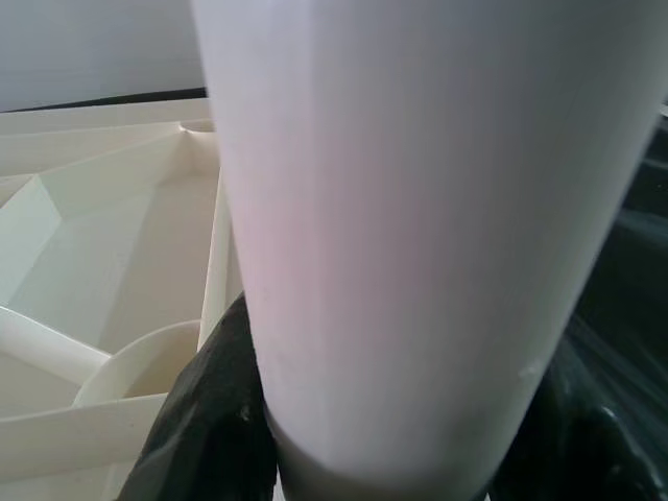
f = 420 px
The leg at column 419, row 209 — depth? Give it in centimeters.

Approximately 5 centimeters.

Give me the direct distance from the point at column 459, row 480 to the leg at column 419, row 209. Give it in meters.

Estimated: 0.04 meters.

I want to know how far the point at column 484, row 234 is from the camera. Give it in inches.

The depth is 2 inches.

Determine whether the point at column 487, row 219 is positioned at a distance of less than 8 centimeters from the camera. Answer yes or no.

yes

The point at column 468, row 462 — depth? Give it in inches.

The point at column 468, row 462 sits about 2 inches away.

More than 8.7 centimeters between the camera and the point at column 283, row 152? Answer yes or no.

no

